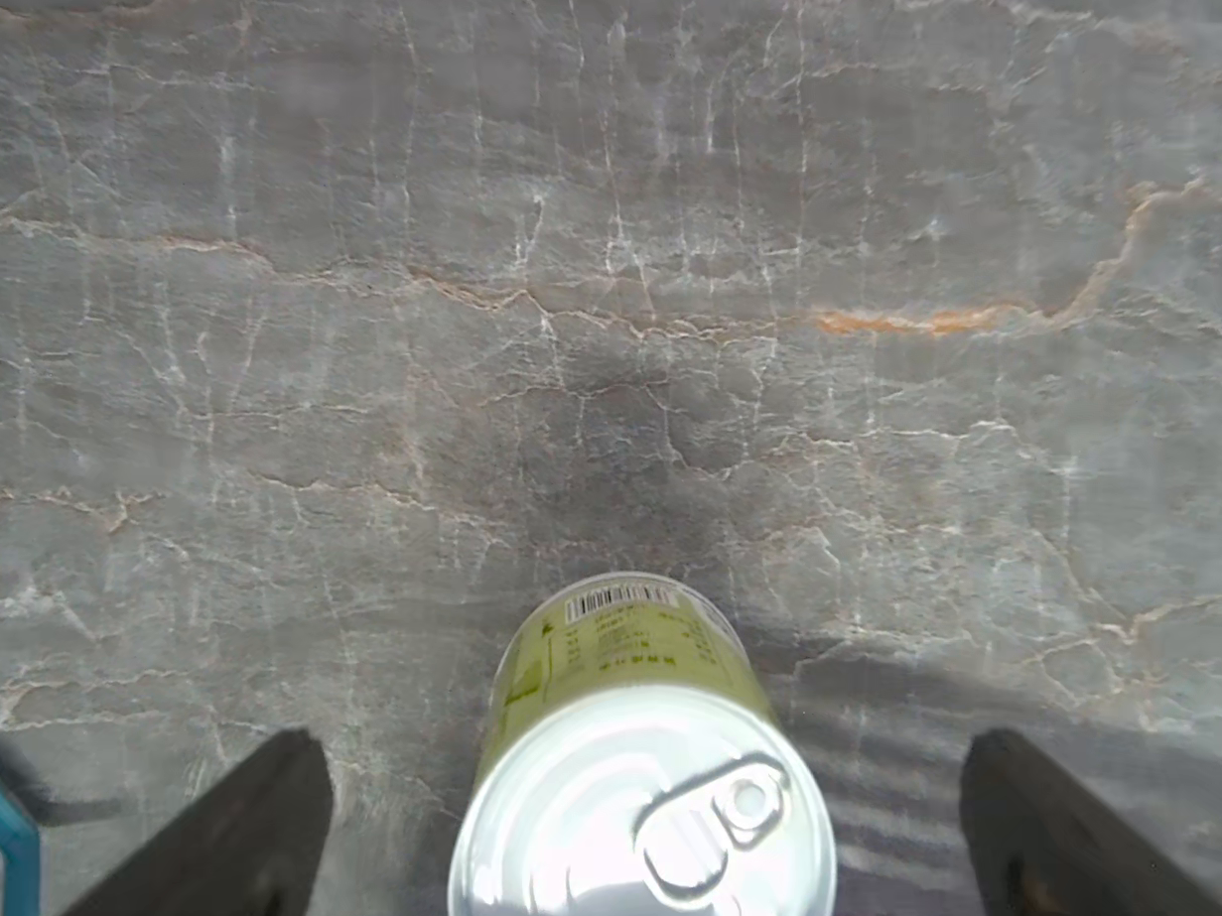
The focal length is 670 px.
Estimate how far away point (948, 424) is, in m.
0.194
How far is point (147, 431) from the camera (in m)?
0.173
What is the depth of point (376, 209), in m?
0.175
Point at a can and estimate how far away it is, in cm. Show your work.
Pixel: (648, 848)
Opposite edges: (476, 781), (814, 781)
Size in pixels = 814 - 476 = 338 px
Actual size: about 6.5 cm
Depth = focal length * actual size / size in pixels = 670 * 6.5 / 338 = 12.9 cm
